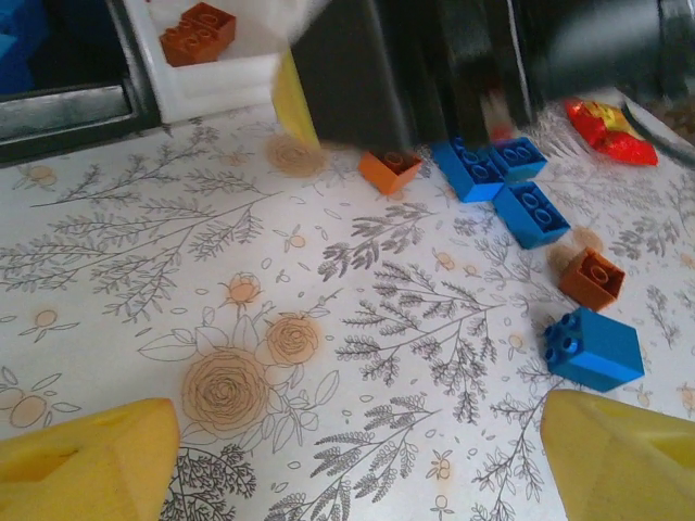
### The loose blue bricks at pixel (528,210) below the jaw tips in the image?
No

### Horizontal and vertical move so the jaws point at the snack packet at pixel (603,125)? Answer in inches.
Right 10 in, up 0 in

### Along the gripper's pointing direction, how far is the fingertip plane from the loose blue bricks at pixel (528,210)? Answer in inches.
About 9 in

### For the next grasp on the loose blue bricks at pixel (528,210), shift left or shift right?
Right

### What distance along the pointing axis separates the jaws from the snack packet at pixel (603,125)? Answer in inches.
About 15 in

